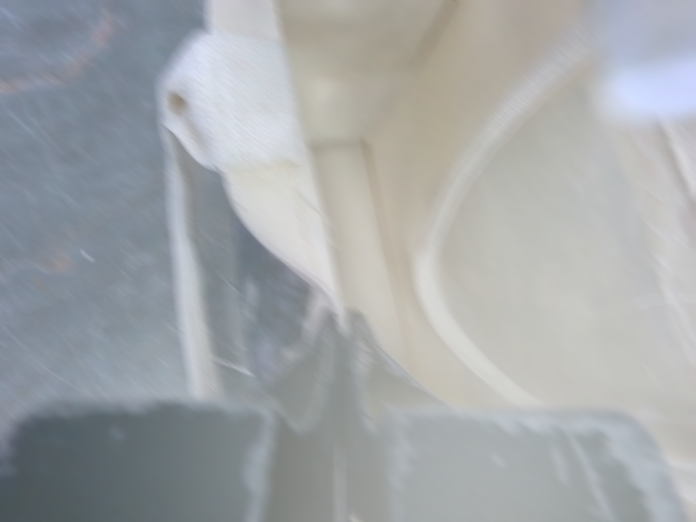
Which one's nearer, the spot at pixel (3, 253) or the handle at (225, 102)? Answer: The handle at (225, 102).
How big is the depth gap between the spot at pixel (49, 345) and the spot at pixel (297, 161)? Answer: 19.9 centimetres.
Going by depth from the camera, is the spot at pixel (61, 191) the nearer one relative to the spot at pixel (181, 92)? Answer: No.
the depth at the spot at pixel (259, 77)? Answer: 11.9 centimetres.
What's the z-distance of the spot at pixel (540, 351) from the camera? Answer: 25.5 centimetres.
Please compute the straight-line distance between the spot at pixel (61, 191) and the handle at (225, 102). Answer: 30.2 centimetres.
